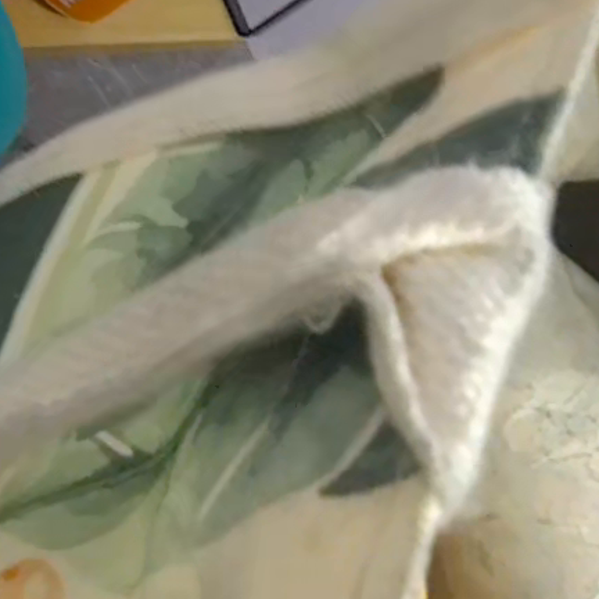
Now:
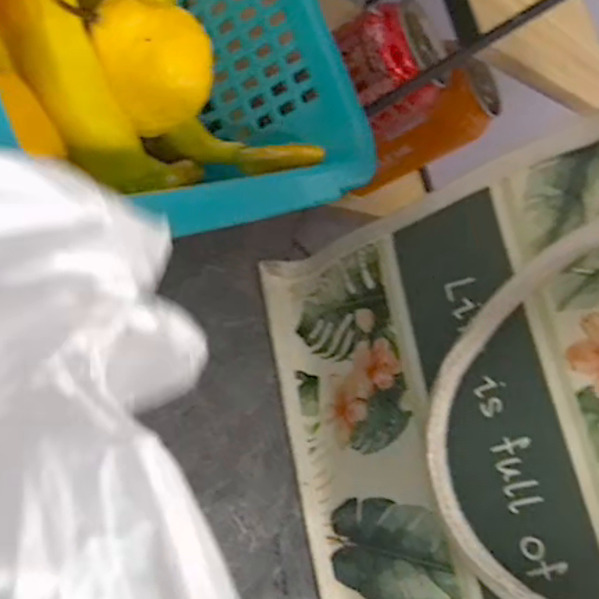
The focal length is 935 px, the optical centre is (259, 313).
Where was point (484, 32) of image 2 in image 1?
out of view
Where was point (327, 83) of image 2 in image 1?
out of view
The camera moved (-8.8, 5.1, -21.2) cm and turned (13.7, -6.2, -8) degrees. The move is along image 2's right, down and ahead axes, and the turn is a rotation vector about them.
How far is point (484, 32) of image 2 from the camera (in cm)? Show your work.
Match in image 1: out of view, so can't triangulate
Depth by eye ≈ 46.2 cm
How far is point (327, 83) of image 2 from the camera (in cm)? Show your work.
Match in image 1: out of view, so can't triangulate
Depth by eye ≈ 48.8 cm
